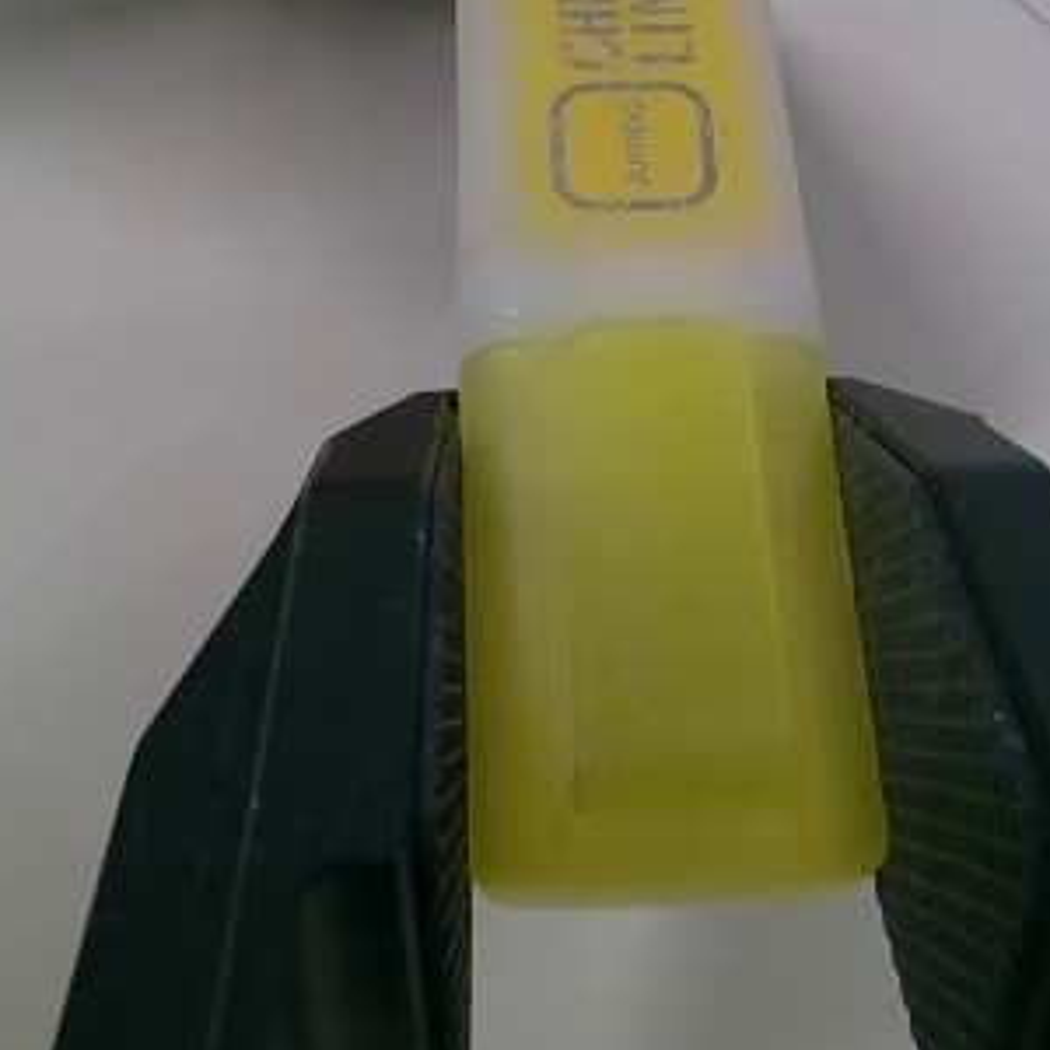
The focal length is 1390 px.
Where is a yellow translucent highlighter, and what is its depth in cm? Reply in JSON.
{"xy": [670, 691], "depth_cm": 8.1}
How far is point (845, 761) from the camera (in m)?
0.08
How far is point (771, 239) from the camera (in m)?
0.10
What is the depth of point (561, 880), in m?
0.08
